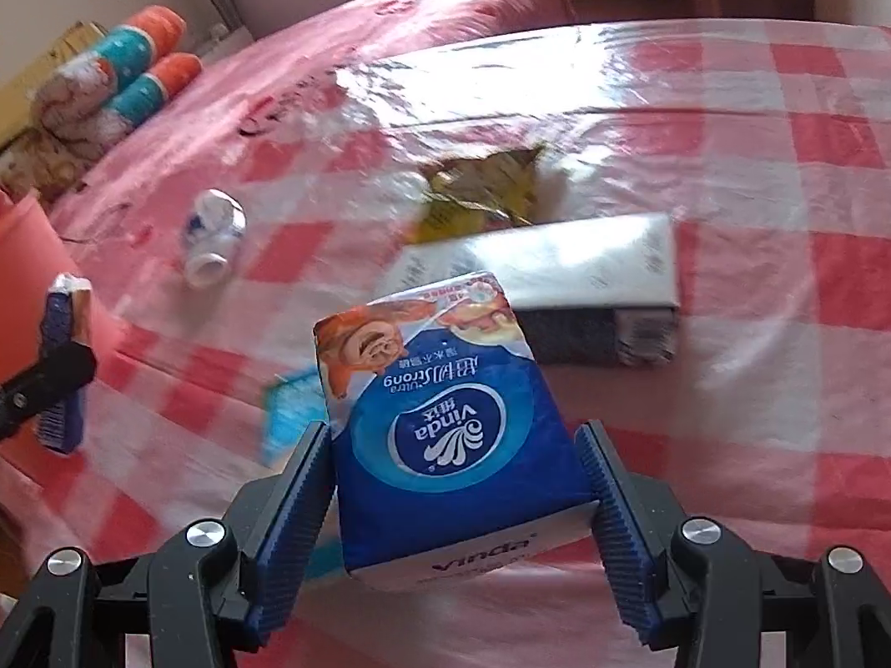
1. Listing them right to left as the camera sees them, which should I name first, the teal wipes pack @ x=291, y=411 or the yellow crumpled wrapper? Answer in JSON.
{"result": "the yellow crumpled wrapper"}
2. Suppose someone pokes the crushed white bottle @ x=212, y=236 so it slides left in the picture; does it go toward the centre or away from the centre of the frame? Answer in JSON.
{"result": "away from the centre"}
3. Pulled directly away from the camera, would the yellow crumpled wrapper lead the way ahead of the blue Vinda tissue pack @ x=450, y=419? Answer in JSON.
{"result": "yes"}
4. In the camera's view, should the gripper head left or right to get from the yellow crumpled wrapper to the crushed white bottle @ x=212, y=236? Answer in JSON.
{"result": "left"}
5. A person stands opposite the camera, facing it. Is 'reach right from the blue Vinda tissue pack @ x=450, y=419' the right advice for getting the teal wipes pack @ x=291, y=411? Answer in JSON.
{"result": "yes"}
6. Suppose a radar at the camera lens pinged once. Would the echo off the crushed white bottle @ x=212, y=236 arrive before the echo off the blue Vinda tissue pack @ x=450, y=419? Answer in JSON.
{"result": "no"}
